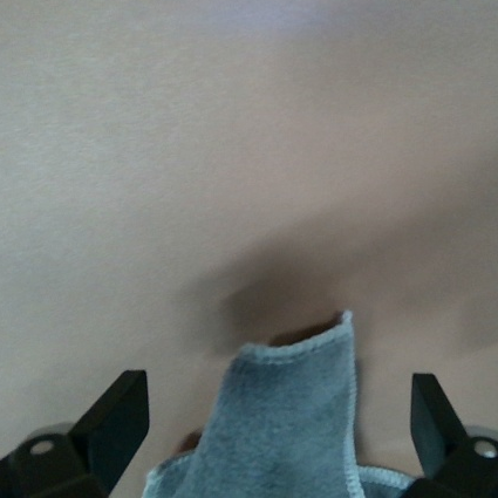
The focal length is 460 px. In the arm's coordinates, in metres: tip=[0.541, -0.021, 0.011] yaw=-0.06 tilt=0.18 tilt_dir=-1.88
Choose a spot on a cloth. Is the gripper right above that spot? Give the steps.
Cloth: at (277, 439)
Where the gripper would land: (284, 383)
Offset right in the image ≈ -0.002 m
Offset up in the image ≈ -0.017 m
Image right, in the arm's axes = (cos(yaw), sin(yaw)) = (cos(-0.06), sin(-0.06)) = (0.998, -0.060)
Image up, in the arm's axes = (-sin(yaw), cos(yaw)) = (0.060, 0.998)
Move = offset right * image right + offset up * image up = -0.002 * (0.998, -0.060) + (-0.017) * (0.060, 0.998) = (-0.003, -0.017) m
Target = tip + move = (0.541, -0.021) + (-0.003, -0.017) = (0.538, -0.038) m
Distance to move = sqrt((-0.003)^2 + (-0.017)^2) = 0.017 m
Lined up (within 0.02 m)? 0.017 < 0.02, so yes
